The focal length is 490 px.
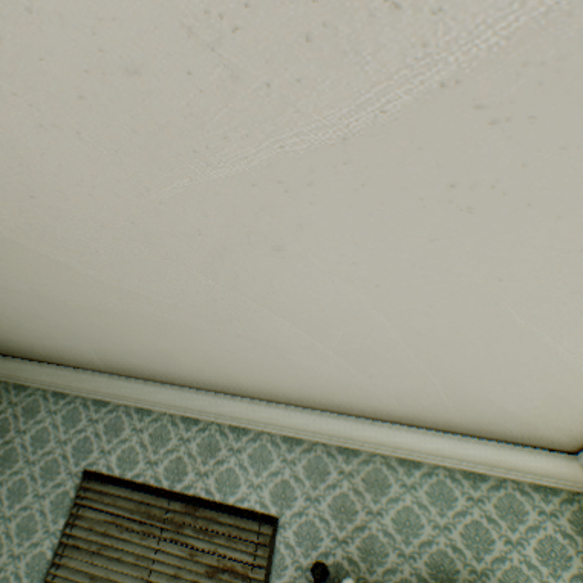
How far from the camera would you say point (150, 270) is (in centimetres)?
281

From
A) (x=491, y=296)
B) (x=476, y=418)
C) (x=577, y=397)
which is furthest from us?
(x=476, y=418)

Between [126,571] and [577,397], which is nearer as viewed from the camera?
[577,397]

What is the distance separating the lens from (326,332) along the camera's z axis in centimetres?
311

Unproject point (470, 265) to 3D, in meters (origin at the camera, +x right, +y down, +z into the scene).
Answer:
(0.77, -0.13, 2.31)

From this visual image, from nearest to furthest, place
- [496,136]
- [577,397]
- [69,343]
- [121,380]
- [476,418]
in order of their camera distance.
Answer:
[496,136]
[577,397]
[476,418]
[69,343]
[121,380]

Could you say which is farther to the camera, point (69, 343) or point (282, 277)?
point (69, 343)

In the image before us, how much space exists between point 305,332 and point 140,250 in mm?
1161

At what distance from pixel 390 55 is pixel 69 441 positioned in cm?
431

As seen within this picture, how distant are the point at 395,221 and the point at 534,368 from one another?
147 cm

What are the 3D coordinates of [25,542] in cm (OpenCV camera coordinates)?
(-224, 208, 401)

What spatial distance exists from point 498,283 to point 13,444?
4.36 metres

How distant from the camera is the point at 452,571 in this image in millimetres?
3808

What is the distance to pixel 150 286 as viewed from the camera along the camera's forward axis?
9.80 feet

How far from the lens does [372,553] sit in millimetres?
3881

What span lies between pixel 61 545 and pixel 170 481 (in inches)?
40.3

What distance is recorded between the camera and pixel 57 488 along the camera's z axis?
13.8ft

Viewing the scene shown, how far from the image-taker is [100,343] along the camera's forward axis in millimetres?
4005

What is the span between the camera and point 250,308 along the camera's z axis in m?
3.01

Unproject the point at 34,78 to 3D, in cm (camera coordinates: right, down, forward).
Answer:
(-99, -82, 170)

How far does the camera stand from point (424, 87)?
1.56m

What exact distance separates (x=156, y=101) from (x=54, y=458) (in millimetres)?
3824

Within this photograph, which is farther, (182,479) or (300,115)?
(182,479)
